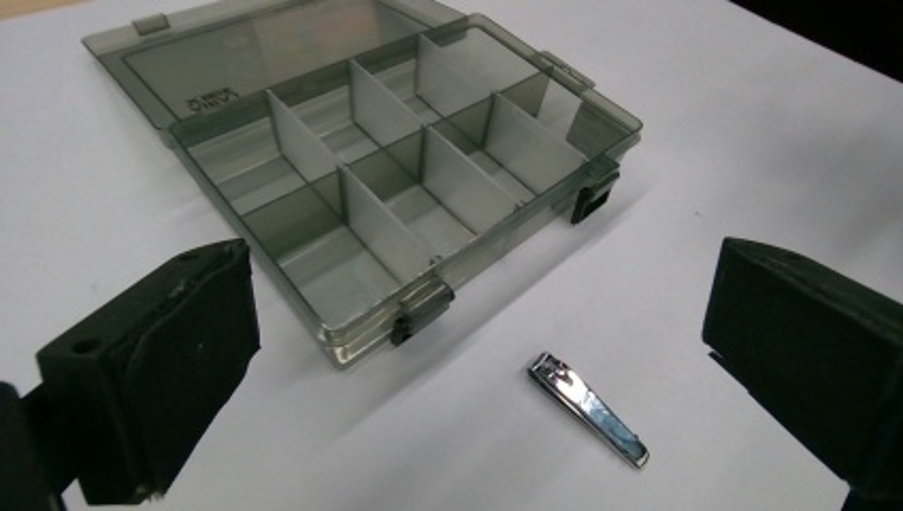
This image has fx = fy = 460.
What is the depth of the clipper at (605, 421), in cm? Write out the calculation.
True size ~ 5.7 cm
Endpoints: (537, 361), (647, 458)
Size in pixels = sqrt((647 - 537)**2 + (458 - 361)**2) = 147 px
Distance = focal length * true size / size in pixels = 460 * 5.7 / 147 = 17.8 cm
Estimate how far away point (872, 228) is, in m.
0.28
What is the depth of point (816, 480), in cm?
19.1
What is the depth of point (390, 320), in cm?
17.4
